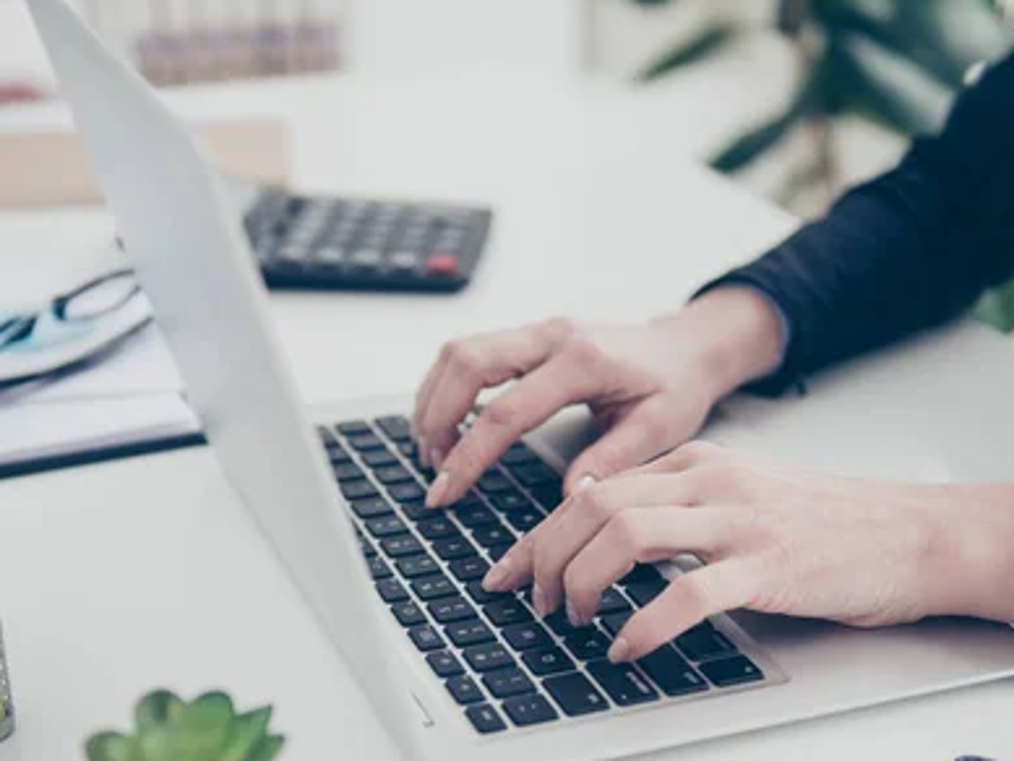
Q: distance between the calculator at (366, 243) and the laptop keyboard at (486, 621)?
0.444 metres
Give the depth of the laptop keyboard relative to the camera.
0.899 metres
